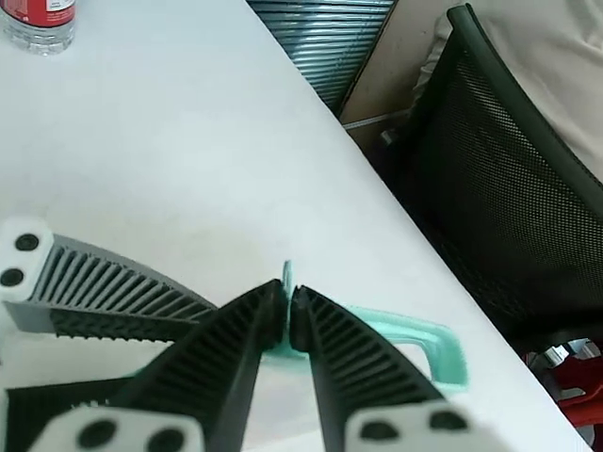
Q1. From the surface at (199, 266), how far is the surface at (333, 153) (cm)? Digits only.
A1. 22.0

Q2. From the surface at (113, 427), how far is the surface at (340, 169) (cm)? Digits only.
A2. 43.9

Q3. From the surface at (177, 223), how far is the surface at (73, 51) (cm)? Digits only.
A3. 20.2

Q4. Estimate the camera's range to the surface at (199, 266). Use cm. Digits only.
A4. 36.4

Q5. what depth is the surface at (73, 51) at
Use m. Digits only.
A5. 0.412

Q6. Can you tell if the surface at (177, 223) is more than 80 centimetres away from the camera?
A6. no

